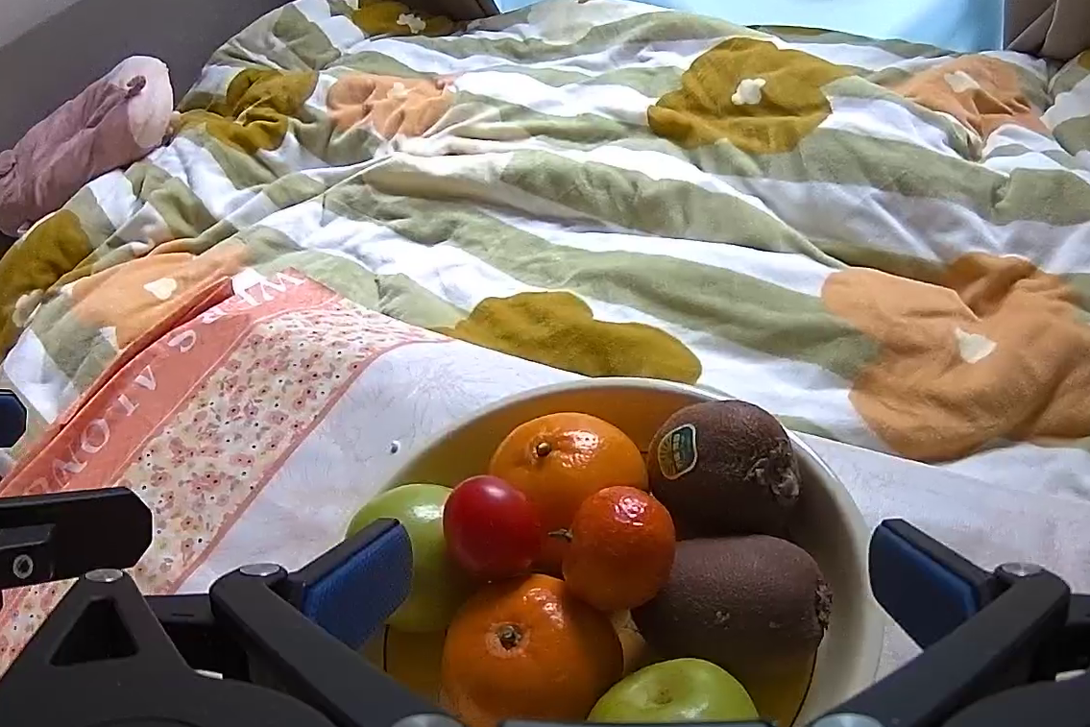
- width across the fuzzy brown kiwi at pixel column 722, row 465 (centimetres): 5.3
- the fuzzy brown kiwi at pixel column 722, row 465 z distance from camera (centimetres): 23.5
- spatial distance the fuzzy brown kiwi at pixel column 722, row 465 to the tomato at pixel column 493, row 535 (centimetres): 7.8
